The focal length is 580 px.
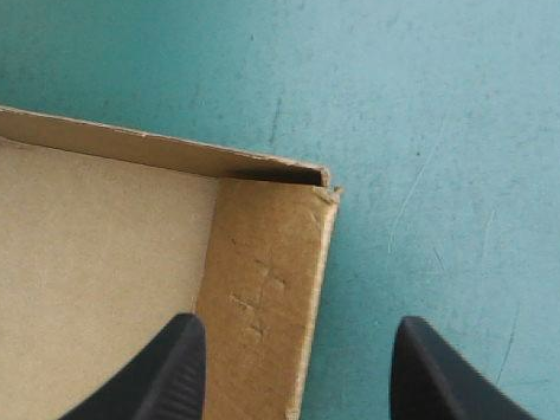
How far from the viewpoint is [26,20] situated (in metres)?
0.335

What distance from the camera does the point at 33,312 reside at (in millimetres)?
316

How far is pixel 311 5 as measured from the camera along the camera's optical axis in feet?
1.054

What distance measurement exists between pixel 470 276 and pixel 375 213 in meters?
0.058

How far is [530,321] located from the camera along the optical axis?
29.8 centimetres

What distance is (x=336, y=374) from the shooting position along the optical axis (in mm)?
306

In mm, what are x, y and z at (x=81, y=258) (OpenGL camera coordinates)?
(-107, -26, -318)

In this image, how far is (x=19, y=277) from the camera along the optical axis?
31.8cm

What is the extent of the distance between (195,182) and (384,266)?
11.0 cm

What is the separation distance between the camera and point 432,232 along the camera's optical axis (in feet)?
1.005

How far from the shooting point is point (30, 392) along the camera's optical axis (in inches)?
12.28

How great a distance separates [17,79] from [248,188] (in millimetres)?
159

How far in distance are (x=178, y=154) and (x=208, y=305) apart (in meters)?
0.079

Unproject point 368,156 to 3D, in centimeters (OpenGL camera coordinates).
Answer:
(4.8, 2.9, -31.3)

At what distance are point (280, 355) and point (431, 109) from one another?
6.54 inches

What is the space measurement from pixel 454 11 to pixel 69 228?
238mm

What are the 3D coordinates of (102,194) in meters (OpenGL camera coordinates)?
(-0.096, 0.008, -0.319)

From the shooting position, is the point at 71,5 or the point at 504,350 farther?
the point at 71,5

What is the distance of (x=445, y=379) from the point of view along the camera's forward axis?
3.63 inches
